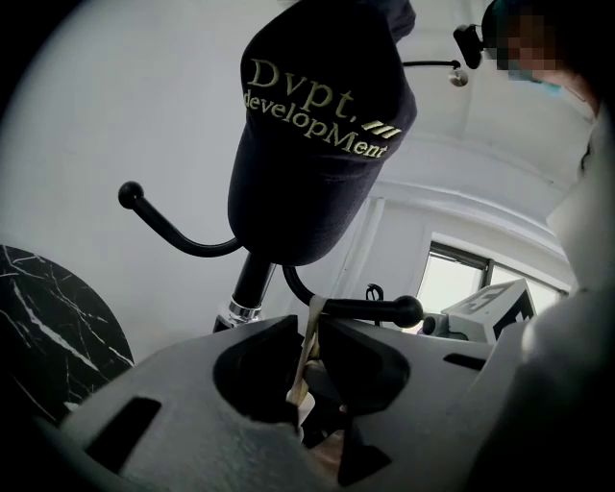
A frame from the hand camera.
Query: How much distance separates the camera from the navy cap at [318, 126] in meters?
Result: 0.055m
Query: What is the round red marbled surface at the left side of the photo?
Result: It's black with white veins, not red.
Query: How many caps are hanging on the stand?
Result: There is one cap hanging on the stand.
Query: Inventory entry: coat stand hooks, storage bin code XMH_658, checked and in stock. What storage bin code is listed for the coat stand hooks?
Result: The storage bin code listed is XMH_658.
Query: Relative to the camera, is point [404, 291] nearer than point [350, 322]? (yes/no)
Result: no
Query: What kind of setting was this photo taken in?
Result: It was taken indoors, in a room with white walls and a window.
